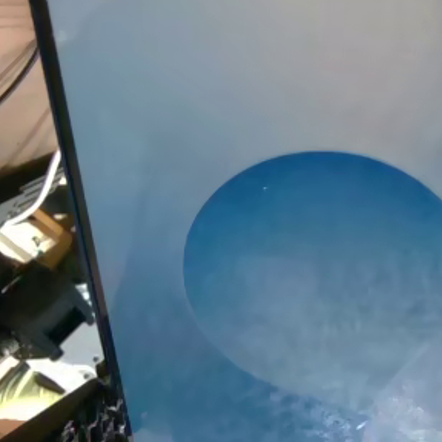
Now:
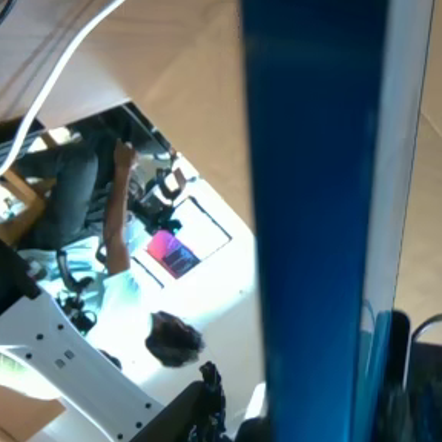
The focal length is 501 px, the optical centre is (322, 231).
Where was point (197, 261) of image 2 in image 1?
hidden
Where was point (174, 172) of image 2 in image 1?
hidden
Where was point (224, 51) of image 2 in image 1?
hidden
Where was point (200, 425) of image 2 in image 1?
on the gripper
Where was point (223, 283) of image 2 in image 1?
hidden
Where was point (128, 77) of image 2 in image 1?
hidden
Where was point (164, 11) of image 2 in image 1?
hidden
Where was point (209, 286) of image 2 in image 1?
hidden
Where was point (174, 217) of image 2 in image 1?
hidden
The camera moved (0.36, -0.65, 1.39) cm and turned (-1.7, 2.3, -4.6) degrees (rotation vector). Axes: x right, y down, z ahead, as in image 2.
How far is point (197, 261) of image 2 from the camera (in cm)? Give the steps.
In image 1: hidden, so can't triangulate
Estimated depth ≈ 313.5 cm
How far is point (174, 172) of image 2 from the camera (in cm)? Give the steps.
In image 1: hidden, so can't triangulate
Estimated depth ≈ 250.8 cm
